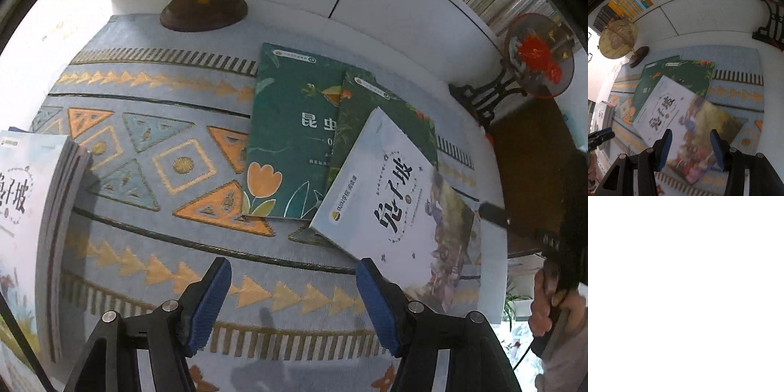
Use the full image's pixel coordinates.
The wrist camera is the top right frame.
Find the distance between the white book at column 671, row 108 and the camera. Approx. 22.9cm.
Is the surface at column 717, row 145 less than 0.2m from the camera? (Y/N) Y.
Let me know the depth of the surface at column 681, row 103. Approx. 22.4cm.
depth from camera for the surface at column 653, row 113 Approx. 24.6cm.
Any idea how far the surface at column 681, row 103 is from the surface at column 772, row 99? Approx. 21.1cm.
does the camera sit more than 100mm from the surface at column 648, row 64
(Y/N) Y.
